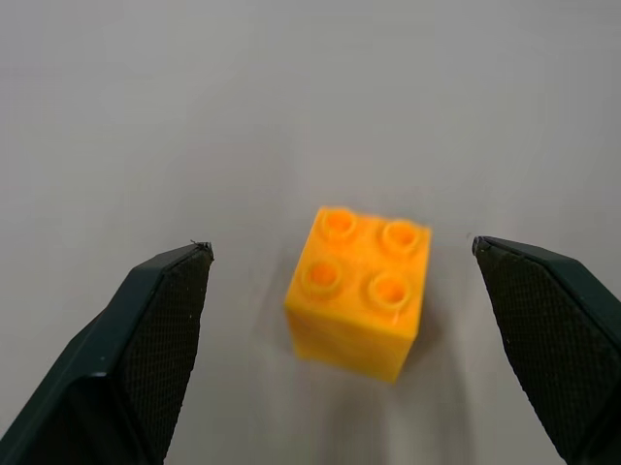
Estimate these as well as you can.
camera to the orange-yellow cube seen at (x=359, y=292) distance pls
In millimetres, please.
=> 103 millimetres
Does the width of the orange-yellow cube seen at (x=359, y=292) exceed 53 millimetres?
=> nope
